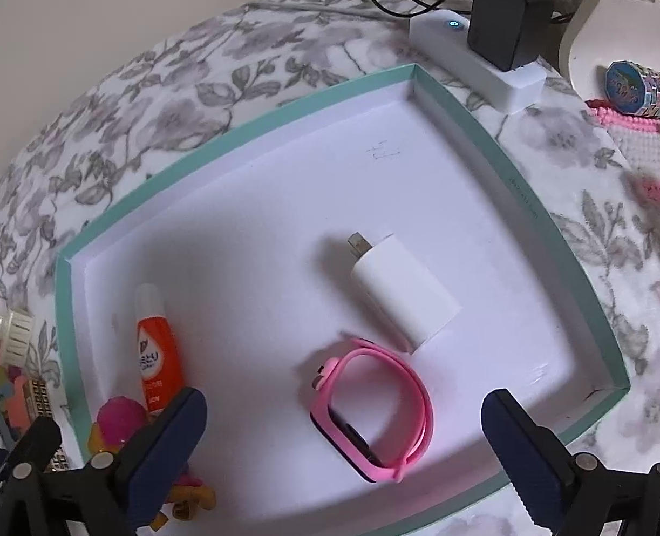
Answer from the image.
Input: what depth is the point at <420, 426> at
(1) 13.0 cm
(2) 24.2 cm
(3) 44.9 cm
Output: 1
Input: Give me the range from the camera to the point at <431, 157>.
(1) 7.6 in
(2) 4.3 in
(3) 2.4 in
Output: 1
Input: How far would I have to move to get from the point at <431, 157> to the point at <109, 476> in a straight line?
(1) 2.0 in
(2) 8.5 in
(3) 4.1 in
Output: 2
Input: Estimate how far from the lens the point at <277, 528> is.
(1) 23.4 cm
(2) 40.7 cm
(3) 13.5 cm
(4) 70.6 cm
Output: 3
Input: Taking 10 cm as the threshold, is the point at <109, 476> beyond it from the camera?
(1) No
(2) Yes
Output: 1
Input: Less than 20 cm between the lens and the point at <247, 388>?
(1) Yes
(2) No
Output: 1
